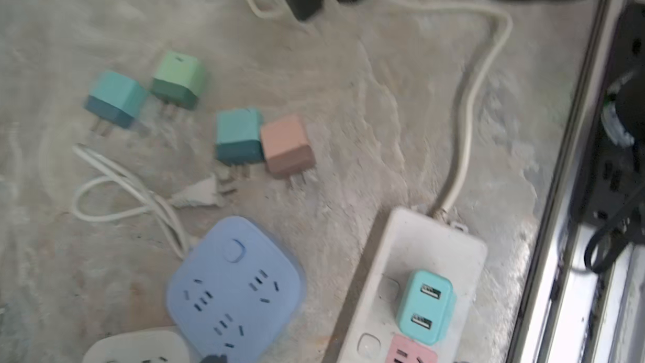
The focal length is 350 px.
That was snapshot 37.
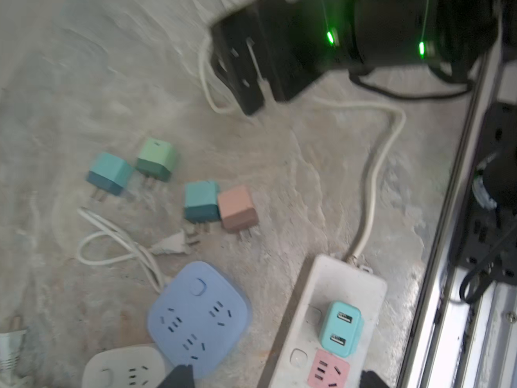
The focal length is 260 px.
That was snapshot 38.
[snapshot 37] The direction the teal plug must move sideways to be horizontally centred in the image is left.
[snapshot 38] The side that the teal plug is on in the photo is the right.
